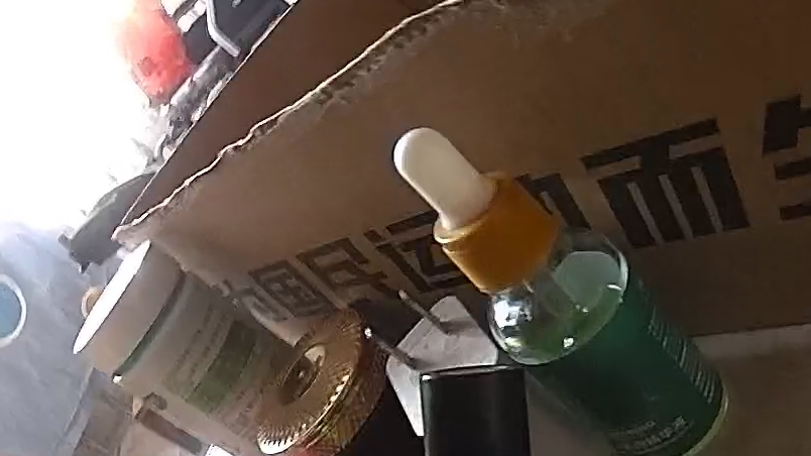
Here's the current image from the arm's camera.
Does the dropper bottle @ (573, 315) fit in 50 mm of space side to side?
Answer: Yes.
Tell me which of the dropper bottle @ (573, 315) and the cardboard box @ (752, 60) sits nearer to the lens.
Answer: The cardboard box.
